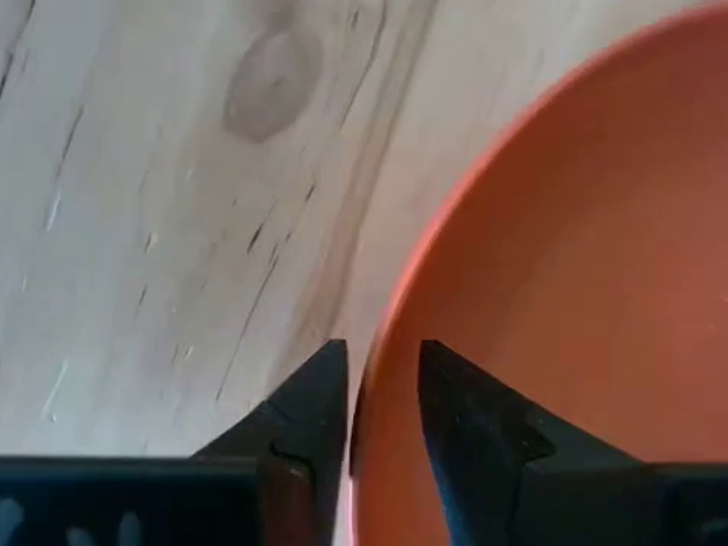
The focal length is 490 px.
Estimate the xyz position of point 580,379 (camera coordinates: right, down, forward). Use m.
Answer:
(0.056, 0.028, 0.130)

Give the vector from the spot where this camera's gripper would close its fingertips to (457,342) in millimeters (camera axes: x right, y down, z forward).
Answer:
(16, -4, 4)

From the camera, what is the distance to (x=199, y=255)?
109 mm

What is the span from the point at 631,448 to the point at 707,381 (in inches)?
1.15

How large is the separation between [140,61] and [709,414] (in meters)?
0.175

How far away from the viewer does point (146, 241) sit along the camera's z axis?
0.106 meters

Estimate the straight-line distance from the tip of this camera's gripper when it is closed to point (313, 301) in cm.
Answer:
2.4

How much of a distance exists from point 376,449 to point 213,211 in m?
0.063

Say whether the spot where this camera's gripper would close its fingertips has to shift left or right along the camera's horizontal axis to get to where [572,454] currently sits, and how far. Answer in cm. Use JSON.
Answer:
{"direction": "right", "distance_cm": 2.0}

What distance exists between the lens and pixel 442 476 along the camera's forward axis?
0.285 feet

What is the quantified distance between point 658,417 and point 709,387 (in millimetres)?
18

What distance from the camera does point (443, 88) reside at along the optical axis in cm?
12.0

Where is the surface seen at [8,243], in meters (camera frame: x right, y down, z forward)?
(-0.073, -0.006, 0.097)

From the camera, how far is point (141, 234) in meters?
0.105

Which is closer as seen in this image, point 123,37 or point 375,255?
point 123,37

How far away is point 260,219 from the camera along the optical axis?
11.2cm

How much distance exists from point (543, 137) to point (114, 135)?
0.092m

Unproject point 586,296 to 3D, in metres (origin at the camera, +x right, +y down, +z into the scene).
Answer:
(0.056, 0.006, 0.126)

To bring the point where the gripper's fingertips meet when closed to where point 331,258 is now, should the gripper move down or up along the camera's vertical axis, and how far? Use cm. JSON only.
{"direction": "up", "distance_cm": 2.3}

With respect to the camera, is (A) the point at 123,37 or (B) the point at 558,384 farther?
(B) the point at 558,384

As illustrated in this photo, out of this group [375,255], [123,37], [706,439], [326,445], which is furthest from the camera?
[706,439]

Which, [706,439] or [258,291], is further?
[706,439]

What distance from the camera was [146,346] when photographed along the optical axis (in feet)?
0.358

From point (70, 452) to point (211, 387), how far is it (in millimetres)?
34

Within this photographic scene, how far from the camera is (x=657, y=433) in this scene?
141mm

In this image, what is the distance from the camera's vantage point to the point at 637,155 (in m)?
0.120

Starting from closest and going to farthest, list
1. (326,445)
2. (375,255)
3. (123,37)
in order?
(326,445) < (123,37) < (375,255)
